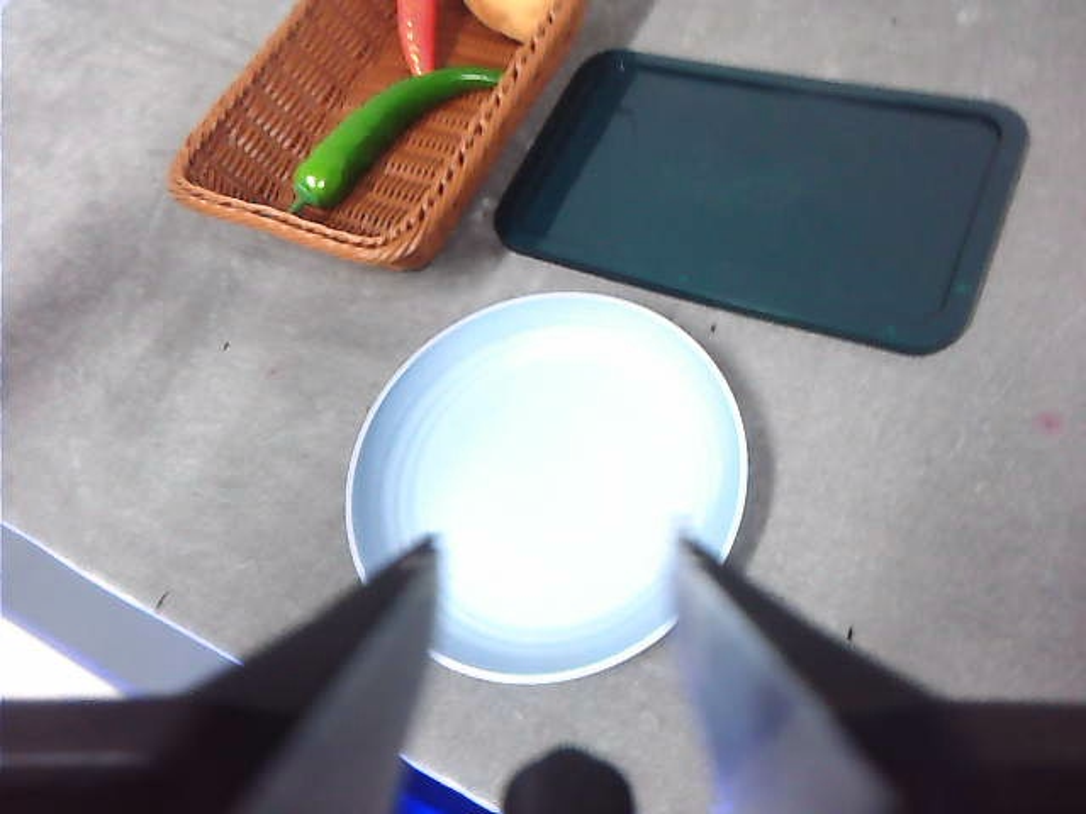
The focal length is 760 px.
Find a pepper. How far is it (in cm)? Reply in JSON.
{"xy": [348, 151], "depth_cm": 47.7}
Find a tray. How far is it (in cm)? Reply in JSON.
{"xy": [827, 207], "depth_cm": 41.7}
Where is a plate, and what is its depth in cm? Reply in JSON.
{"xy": [560, 436], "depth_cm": 40.0}
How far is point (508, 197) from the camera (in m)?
0.474
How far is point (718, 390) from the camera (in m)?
0.380
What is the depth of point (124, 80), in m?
0.634
